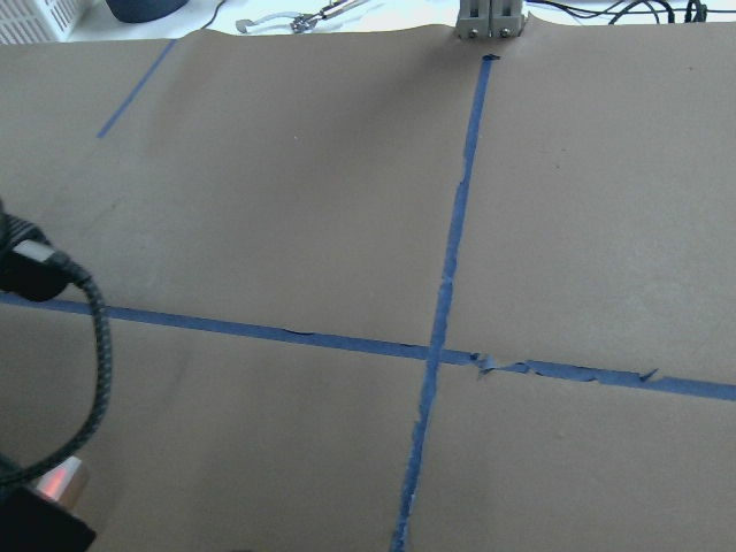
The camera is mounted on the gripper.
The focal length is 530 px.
farther item, the point at [541, 487] vs the point at [99, 211]: point at [99, 211]
foreground pick, the point at [667, 93] vs the point at [260, 439]: point at [260, 439]
viewer distance to the point at [618, 229] (cm): 39.3
the point at [217, 535] depth from viewpoint (cm): 31.0
the point at [328, 411] camera distance (cm): 34.5
